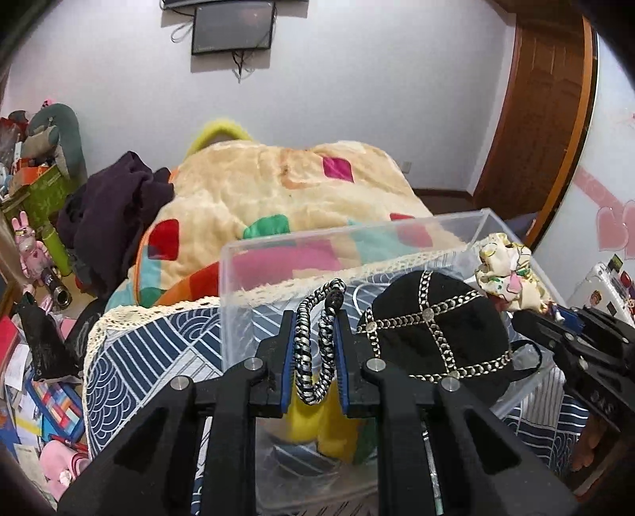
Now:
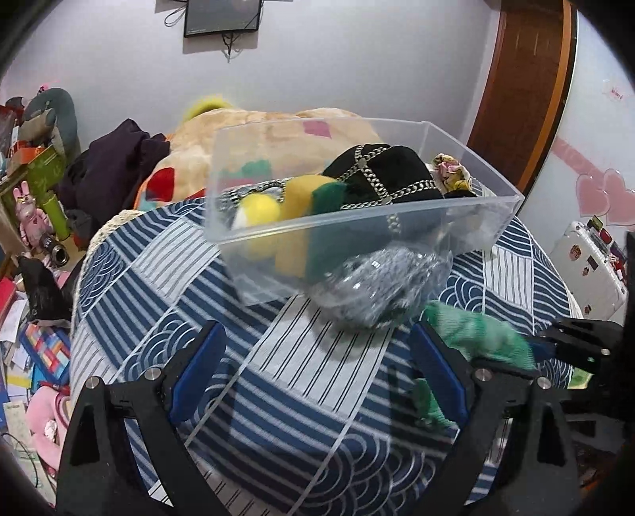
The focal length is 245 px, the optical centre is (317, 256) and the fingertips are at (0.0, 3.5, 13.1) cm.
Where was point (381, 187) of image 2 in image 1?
[450, 356]
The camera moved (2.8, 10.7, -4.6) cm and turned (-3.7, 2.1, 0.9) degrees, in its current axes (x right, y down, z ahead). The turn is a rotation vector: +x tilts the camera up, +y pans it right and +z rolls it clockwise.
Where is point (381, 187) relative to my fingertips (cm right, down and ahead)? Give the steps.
Match in image 1: (450, 356)
Lens distortion: too large to triangulate
Depth ≈ 18.0 cm
Right of the camera ≈ 5.0 cm
Down from the camera ≈ -5.3 cm
Offset = (right, down, depth) - fingertips = (5.0, -5.3, 18.0) - (0.0, 3.5, 13.1) = (5.0, -8.8, 4.9) cm
Between the fingers? no
